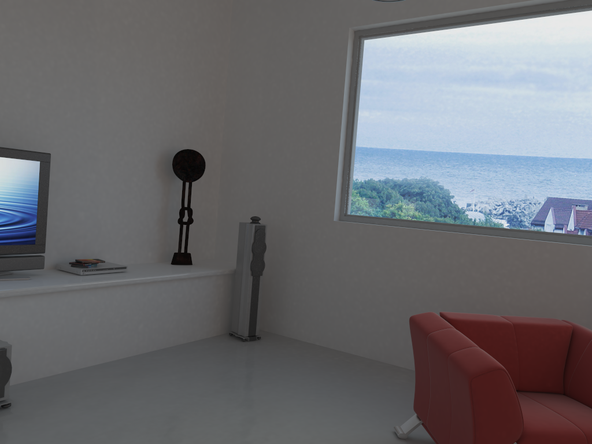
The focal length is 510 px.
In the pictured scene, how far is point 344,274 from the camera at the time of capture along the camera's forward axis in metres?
4.76

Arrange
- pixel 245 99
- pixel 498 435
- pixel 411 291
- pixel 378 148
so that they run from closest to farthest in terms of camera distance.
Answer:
pixel 498 435 → pixel 411 291 → pixel 378 148 → pixel 245 99

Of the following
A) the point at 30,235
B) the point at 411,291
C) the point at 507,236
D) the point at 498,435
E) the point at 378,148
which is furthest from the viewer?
the point at 378,148

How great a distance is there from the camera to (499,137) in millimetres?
4109

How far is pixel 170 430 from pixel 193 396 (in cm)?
51

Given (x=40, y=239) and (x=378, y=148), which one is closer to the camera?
(x=40, y=239)

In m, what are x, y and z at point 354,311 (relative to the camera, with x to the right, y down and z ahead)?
(0.53, 0.82, 4.70)

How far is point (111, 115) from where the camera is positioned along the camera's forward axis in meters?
4.50

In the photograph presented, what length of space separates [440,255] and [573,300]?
101cm

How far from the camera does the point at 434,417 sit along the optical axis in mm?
2794

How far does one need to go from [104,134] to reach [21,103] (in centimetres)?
74

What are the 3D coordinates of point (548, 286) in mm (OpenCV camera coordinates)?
(1861, 474, 3773)

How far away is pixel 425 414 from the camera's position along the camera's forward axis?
292cm

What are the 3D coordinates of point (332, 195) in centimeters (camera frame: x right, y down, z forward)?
(35, -25, 484)

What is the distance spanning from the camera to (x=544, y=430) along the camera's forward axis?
2.36 metres

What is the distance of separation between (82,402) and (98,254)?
1.60 metres

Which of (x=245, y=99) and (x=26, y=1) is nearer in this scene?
(x=26, y=1)

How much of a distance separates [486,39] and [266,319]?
10.8 ft

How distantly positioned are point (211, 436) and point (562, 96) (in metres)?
3.41

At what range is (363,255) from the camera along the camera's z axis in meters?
4.64

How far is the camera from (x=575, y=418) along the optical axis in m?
2.52

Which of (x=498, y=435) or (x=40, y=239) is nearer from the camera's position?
(x=498, y=435)

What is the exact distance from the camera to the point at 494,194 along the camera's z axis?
13.5 ft
